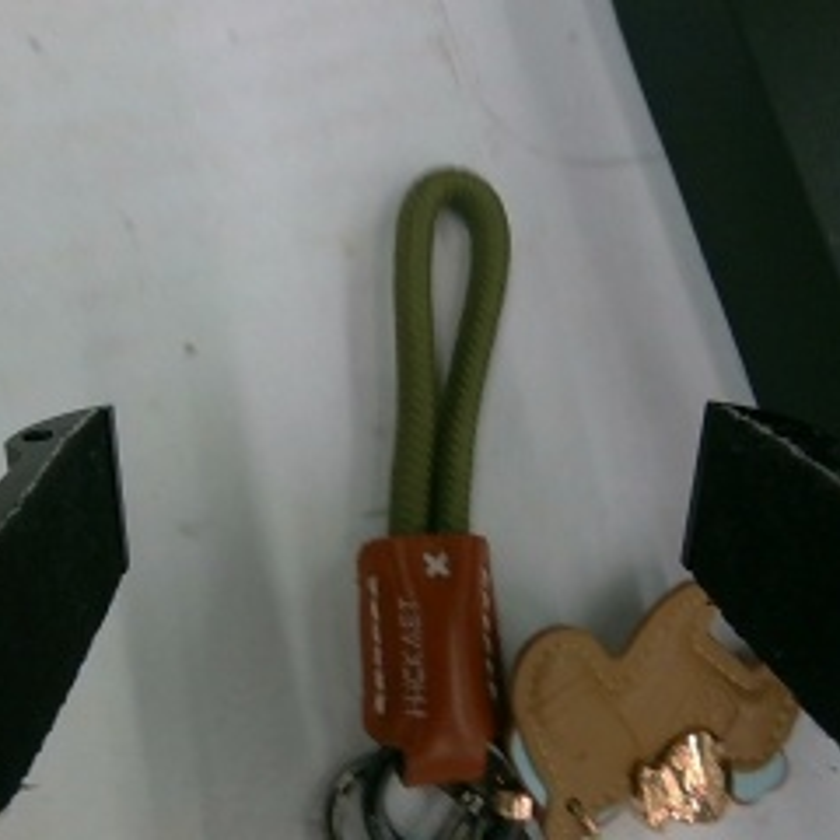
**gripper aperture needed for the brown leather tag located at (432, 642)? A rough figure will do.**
~21 mm

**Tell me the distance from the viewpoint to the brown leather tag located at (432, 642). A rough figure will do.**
~119 mm

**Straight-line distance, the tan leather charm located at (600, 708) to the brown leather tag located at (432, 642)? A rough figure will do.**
~30 mm

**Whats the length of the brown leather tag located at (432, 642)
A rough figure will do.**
~38 mm

